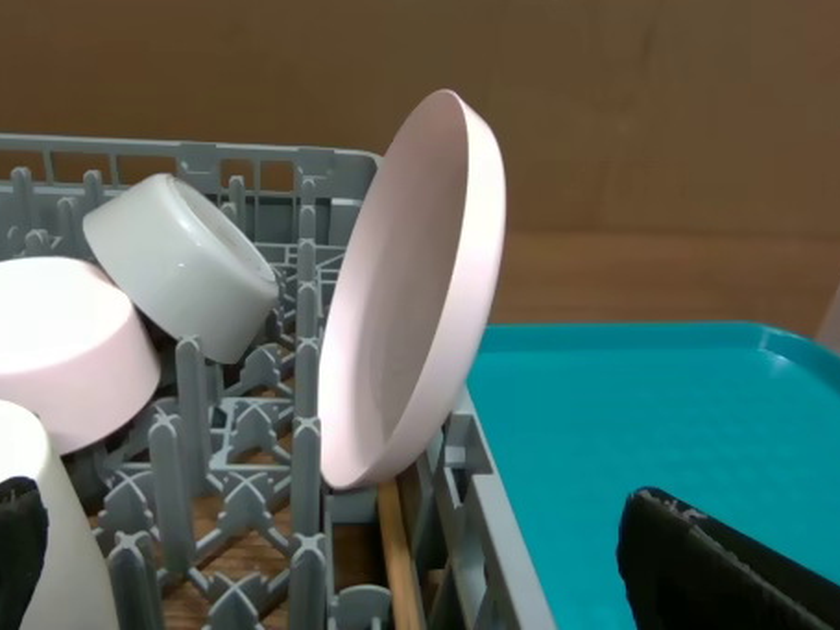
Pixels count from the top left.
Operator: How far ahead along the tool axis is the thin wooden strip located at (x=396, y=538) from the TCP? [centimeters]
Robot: That'd be 11.5cm.
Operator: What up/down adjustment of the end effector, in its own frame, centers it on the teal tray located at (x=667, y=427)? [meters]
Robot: Move the gripper 0.160m down.
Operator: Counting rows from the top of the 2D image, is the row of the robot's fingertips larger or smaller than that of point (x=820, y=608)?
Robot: The row number is smaller for the robot's fingertips.
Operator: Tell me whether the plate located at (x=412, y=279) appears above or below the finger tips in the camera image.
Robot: The plate located at (x=412, y=279) appears above the finger tips in the camera image.
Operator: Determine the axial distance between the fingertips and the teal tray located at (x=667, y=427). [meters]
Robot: 0.224m in the pointing direction.
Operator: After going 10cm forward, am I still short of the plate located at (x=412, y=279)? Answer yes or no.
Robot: yes
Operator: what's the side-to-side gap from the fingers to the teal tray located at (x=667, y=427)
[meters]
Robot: 0.203m right, approximately.
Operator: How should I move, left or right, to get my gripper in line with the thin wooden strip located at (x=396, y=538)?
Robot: Right, as far as I can tell.
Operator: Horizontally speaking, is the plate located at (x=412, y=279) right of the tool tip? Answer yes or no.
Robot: yes
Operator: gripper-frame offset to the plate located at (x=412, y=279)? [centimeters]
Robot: Shift 4.0cm right, 5.8cm down and 21.8cm forward.
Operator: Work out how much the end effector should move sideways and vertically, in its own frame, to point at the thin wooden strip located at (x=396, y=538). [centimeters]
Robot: The gripper should go 2.6cm right and 13.2cm down.
